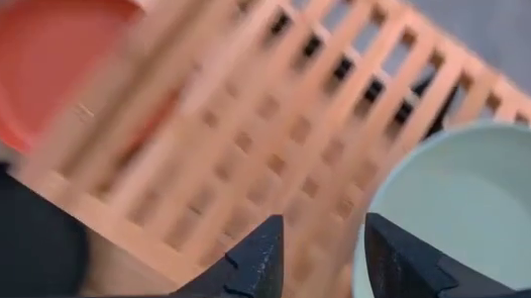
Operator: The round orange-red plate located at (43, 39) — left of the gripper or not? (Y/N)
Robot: Y
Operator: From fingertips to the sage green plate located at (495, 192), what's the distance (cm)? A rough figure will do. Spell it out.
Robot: eighteen centimetres
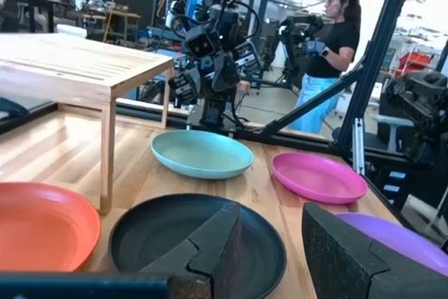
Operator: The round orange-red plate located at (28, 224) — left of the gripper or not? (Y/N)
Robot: Y
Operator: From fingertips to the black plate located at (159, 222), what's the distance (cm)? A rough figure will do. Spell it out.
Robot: thirty centimetres
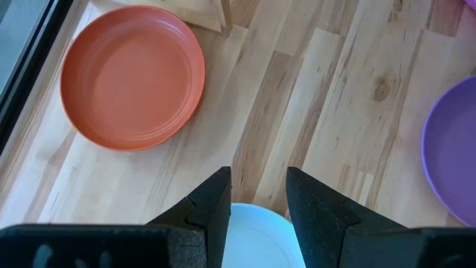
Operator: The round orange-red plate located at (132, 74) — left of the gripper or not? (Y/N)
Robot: Y
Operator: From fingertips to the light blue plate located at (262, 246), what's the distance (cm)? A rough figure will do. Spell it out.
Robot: twenty-three centimetres
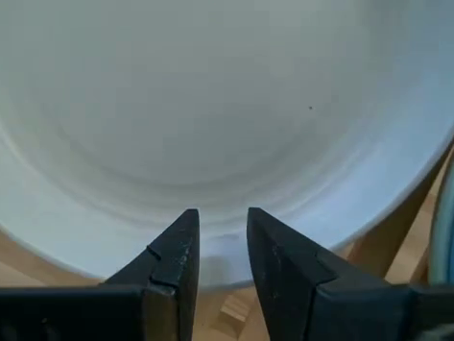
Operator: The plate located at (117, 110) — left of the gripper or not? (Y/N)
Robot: Y
